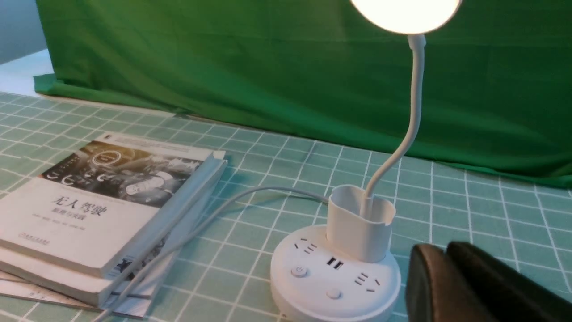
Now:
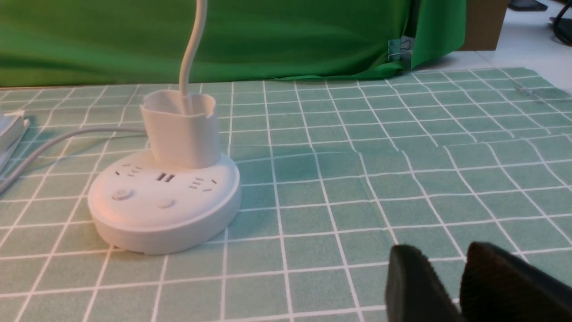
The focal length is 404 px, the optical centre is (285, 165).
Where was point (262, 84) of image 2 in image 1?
[431, 165]
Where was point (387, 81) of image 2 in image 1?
[569, 193]
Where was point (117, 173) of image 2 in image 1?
[296, 246]
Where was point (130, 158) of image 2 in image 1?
[307, 232]
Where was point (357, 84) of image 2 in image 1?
[534, 189]
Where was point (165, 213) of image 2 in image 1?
[332, 304]
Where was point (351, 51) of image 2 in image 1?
[535, 152]
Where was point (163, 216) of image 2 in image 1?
[330, 306]
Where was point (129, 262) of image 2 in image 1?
out of view
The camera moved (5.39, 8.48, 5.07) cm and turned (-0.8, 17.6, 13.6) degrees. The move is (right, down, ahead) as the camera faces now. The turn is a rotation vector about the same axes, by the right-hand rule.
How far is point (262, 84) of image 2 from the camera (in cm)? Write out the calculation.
Same point in image 1: (431, 165)
Lens distortion: small
Without the rotation = (431, 165) rotated by (0.8, -17.6, -13.6) degrees = (298, 141)
Shift in y = 141 - 84 = 57 px
Pixels from centre = 141 - 165 = -24 px
Depth = (focal length * move down - pixels from centre * move ahead) / shift = (404 * 8.48 - (-24) * 5.07) / 57 = (3425.92 - (-121.68)) / 57 = 3547.6 / 57 = 62.2 cm
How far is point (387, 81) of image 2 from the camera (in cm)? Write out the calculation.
Same point in image 1: (569, 193)
Lens distortion: small
Without the rotation = (569, 193) rotated by (0.8, -17.6, -13.6) degrees = (412, 139)
Shift in y = 139 - 81 = 58 px
Pixels from centre = 139 - 165 = -26 px
Depth = (focal length * move down - pixels from centre * move ahead) / shift = (404 * 8.48 - (-26) * 5.07) / 58 = (3425.92 - (-131.82)) / 58 = 3557.74 / 58 = 61.3 cm
